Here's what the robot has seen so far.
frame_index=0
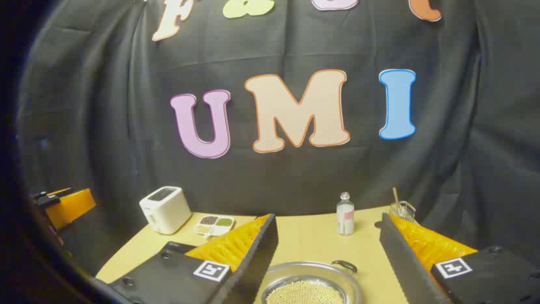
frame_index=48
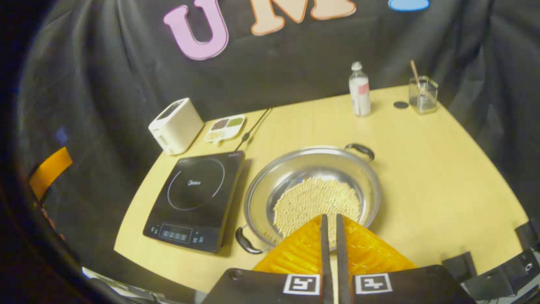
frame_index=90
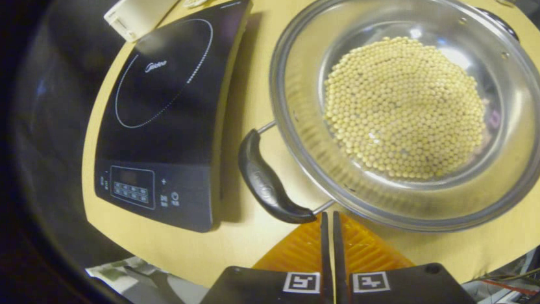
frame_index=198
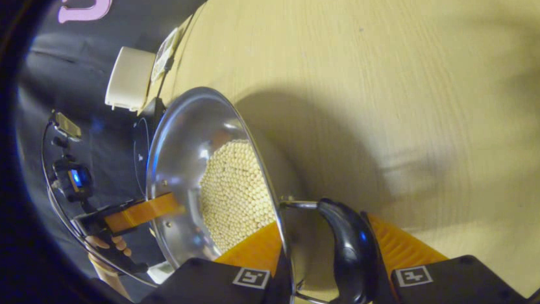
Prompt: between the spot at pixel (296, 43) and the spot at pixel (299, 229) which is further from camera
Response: The spot at pixel (296, 43).

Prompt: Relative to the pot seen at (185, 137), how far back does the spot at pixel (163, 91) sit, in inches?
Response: 8.8 inches.

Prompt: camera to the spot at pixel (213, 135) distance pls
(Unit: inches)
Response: 10.1 inches.

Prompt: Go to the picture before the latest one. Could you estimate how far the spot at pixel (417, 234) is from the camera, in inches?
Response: 6.2 inches.

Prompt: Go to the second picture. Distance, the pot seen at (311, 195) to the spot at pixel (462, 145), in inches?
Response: 16.3 inches.

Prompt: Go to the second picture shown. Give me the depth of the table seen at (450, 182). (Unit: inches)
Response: 12.4 inches.

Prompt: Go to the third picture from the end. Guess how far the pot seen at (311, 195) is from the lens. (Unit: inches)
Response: 17.8 inches.

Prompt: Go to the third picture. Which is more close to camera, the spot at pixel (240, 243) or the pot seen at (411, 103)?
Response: The pot seen at (411, 103).

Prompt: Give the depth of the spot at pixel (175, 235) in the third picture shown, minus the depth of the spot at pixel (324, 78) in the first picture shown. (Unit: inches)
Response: -16.6 inches.

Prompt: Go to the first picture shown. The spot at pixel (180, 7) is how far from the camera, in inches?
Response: 27.6 inches.

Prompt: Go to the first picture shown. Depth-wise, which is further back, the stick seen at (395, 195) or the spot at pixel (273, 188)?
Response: The spot at pixel (273, 188).

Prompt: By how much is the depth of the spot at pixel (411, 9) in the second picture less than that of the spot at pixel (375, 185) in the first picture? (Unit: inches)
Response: 14.1 inches.

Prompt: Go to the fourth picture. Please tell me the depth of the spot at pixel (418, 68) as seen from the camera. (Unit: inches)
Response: 4.6 inches.

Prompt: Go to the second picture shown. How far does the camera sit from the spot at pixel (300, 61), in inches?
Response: 26.7 inches.

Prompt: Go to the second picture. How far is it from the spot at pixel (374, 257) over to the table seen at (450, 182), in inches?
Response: 15.7 inches.

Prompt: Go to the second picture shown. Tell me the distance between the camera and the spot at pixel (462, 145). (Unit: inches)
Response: 14.2 inches.

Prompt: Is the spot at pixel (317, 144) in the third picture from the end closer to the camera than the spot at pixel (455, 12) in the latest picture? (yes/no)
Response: No.

